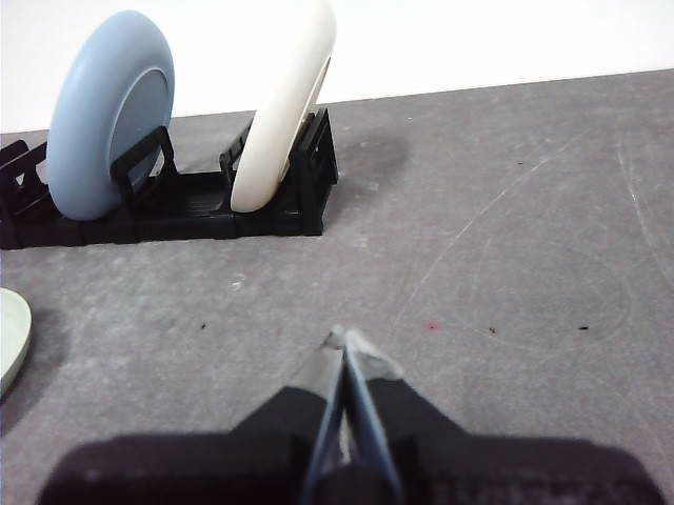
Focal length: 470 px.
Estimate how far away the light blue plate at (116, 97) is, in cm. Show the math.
Real size ≈ 17.6 cm
Edge pixels: (54, 203), (158, 30)
Apparent size = √((158 − 54)² + (203 − 30)²) = 202 px
Depth = focal length × real size / apparent size = 470 × 17.6 / 202 = 41.0 cm
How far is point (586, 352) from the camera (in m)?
0.27
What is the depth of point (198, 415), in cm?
27.1
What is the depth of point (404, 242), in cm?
39.1
